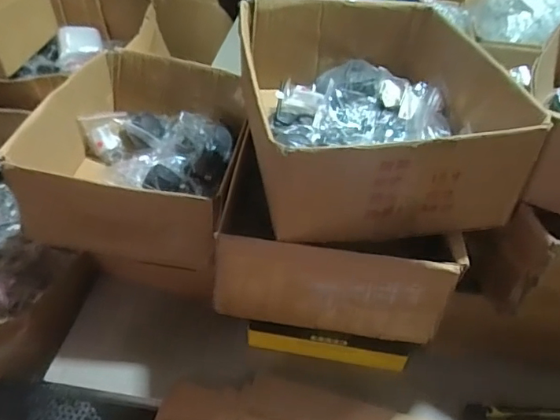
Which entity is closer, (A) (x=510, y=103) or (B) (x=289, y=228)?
(B) (x=289, y=228)

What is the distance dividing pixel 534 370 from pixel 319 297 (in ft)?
1.013

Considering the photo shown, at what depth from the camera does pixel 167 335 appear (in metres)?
0.670

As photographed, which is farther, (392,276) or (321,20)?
(321,20)

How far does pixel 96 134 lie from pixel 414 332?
0.530 m

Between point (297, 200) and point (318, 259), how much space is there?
3.55 inches

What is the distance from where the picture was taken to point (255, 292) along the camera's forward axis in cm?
53.4

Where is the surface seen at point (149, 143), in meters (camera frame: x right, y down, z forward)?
(-0.193, -0.098, 0.736)

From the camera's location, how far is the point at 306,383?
0.592 m

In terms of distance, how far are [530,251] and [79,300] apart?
1.885 feet

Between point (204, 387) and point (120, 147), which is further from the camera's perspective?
point (120, 147)

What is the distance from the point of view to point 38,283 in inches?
28.33

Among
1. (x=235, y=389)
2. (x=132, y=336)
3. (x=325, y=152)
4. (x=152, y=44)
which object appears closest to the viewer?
(x=325, y=152)

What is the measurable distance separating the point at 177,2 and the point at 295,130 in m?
1.458

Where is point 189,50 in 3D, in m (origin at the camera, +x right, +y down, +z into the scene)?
(-0.342, -0.599, 1.884)

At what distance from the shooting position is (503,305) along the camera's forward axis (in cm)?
55.9

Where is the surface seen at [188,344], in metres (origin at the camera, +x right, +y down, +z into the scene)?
(-0.122, 0.180, 0.661)

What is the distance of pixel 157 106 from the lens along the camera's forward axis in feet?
2.681

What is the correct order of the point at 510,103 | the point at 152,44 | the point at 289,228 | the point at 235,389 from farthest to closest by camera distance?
the point at 152,44 → the point at 235,389 → the point at 510,103 → the point at 289,228

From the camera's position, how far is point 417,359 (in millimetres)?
650

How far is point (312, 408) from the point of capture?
0.575 meters

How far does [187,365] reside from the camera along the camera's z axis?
0.640 meters

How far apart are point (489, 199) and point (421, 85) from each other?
22.5cm
